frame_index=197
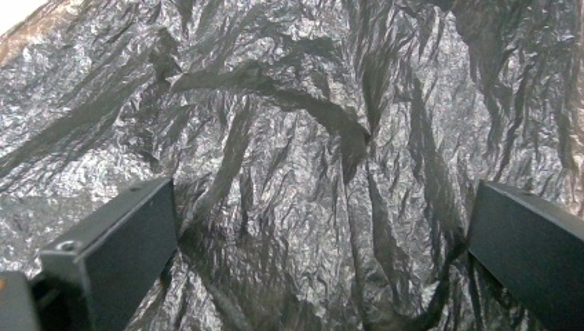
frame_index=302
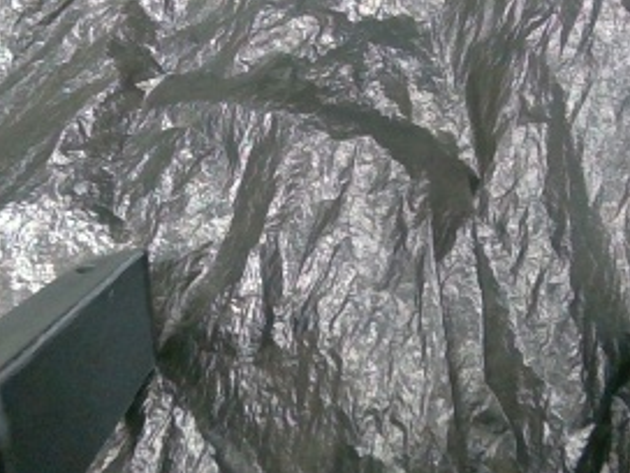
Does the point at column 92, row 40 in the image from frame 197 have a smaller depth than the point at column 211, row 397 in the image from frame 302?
No
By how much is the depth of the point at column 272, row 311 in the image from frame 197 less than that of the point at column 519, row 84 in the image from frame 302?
27 mm
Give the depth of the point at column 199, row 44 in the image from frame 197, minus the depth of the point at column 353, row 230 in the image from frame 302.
27 mm
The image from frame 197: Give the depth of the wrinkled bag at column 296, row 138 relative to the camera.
112 mm
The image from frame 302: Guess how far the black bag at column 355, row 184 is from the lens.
110 mm
